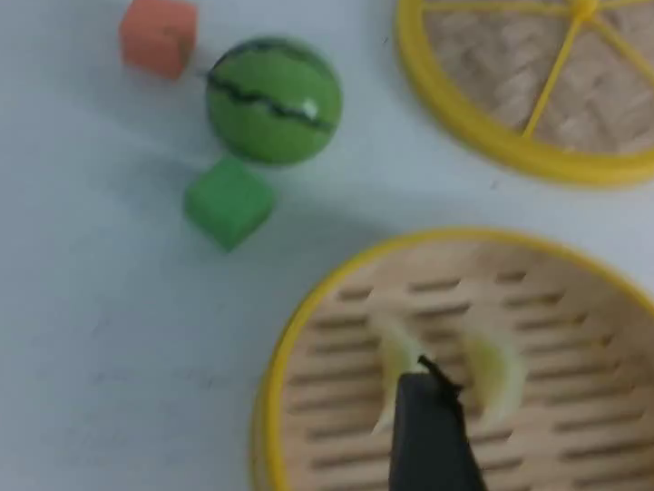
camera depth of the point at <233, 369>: 41.7 cm
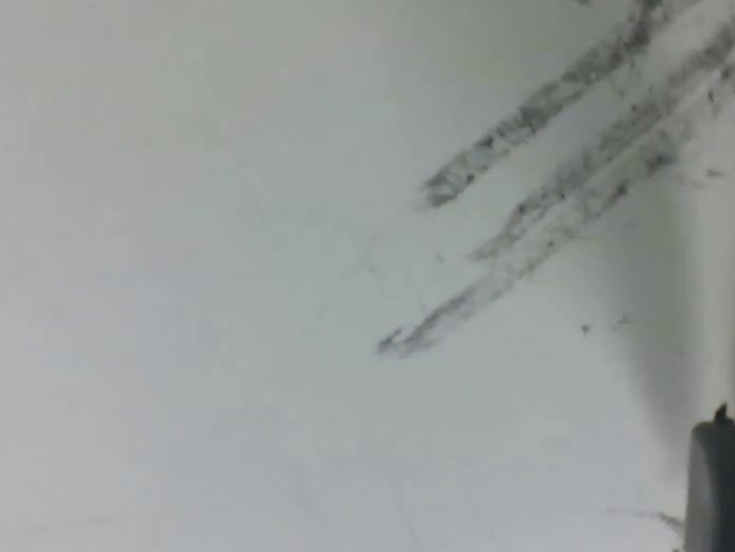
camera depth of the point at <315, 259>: 13.3 cm
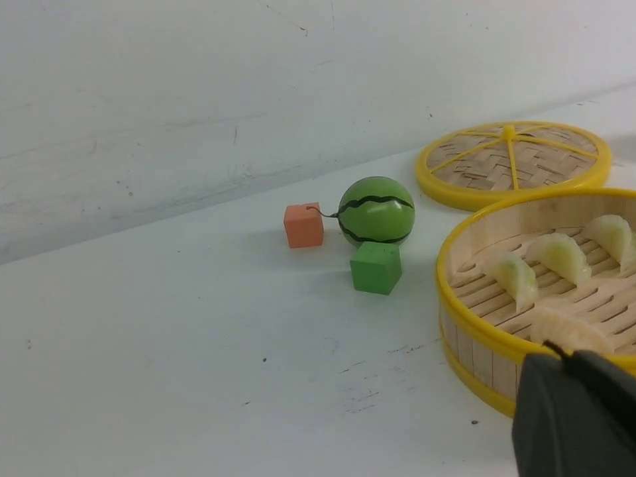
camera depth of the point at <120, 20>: 64.3 cm
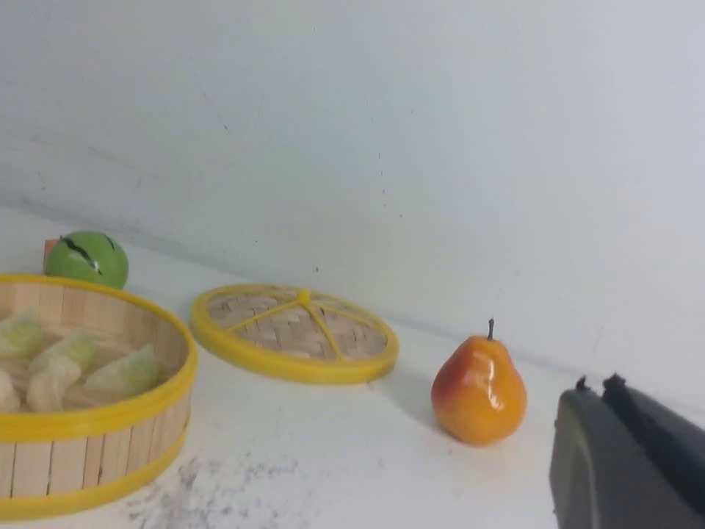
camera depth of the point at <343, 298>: 81.5 cm
